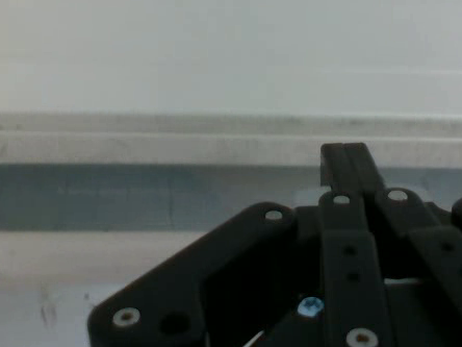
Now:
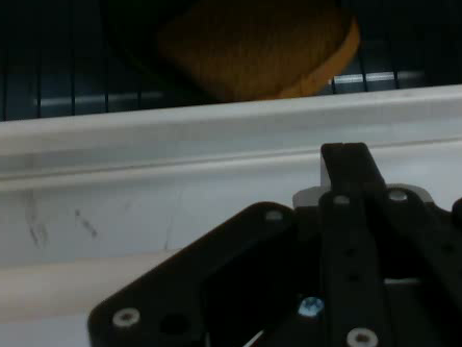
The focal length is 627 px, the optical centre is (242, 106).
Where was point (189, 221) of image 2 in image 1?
hidden
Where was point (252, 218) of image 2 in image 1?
on the gripper
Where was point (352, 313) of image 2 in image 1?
on the gripper
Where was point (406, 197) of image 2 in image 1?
on the gripper
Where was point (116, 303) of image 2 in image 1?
on the gripper
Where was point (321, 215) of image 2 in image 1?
on the gripper
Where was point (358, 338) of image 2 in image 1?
on the gripper
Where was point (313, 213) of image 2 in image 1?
on the gripper
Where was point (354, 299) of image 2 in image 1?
on the gripper
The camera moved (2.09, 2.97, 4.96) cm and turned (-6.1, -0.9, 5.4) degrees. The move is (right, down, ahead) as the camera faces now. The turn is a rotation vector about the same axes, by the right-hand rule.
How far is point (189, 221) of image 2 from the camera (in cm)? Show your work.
Match in image 1: hidden, so can't triangulate
Depth by eye ~ 46.9 cm
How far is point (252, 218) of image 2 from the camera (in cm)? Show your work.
Match in image 1: it moves with the camera, so can't triangulate
Depth by eye ~ 14.0 cm
